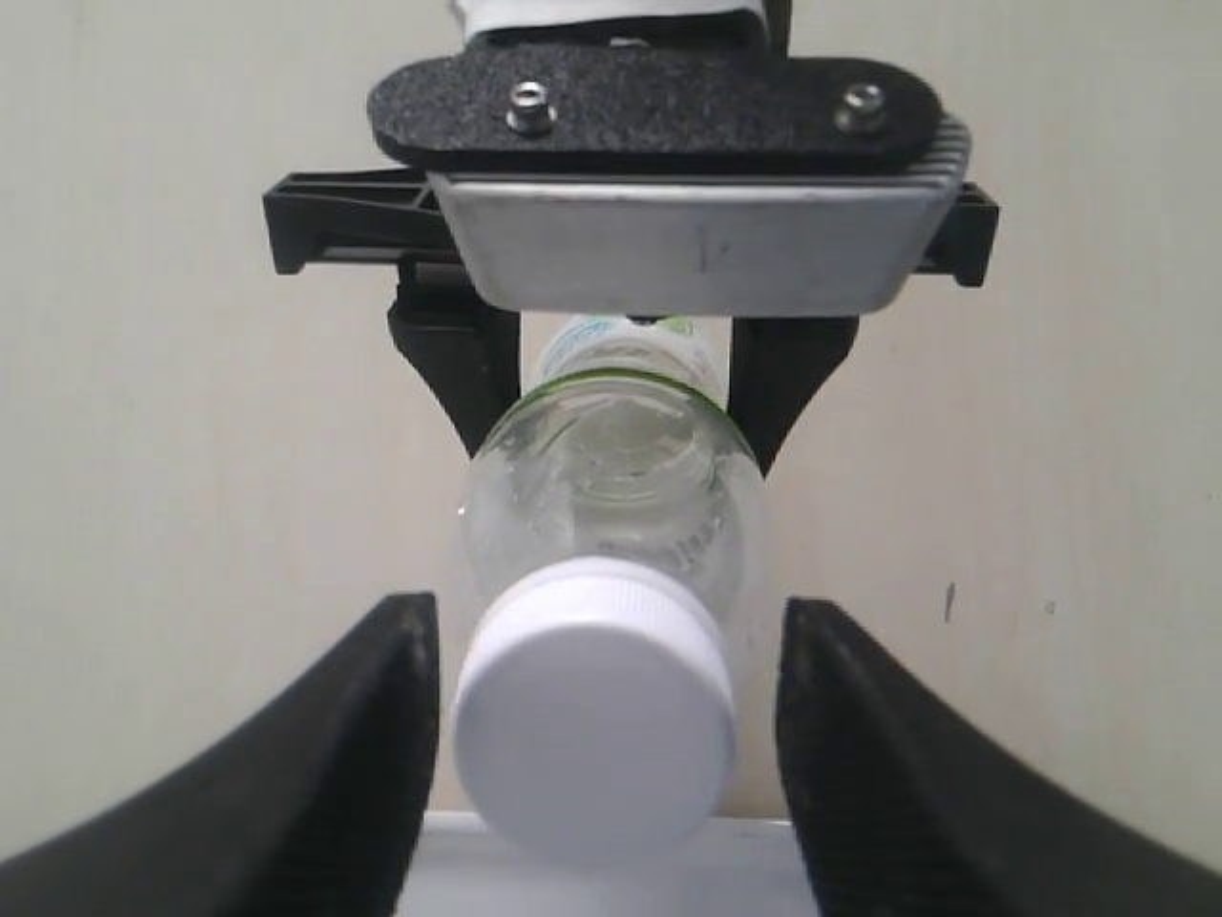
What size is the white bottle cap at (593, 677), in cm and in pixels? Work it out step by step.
Physical span ≈ 3.8 cm
Edges: (593, 558), (593, 864)
Span in pixels = 864 - 558 = 306 px
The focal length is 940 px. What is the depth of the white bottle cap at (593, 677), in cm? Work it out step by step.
Depth = focal length · physical span / span in pixels = 940 · 3.8 / 306 = 11.7 cm
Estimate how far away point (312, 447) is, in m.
0.394
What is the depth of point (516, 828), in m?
0.121
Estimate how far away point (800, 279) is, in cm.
13.3
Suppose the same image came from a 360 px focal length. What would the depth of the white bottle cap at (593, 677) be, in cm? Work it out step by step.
Depth = focal length · physical span / span in pixels = 360 · 3.8 / 306 = 4.5 cm
